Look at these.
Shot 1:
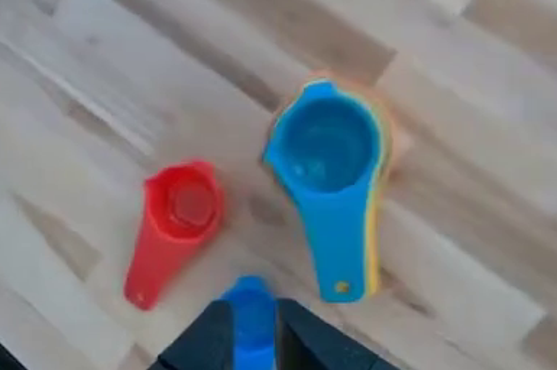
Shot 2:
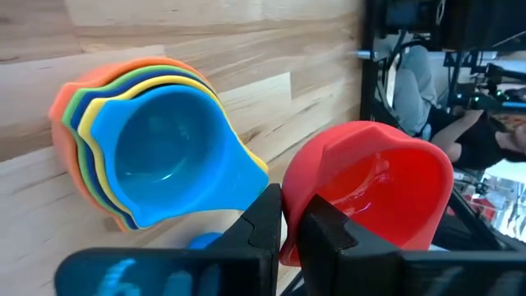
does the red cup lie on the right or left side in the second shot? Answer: Right
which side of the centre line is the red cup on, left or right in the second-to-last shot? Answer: Left
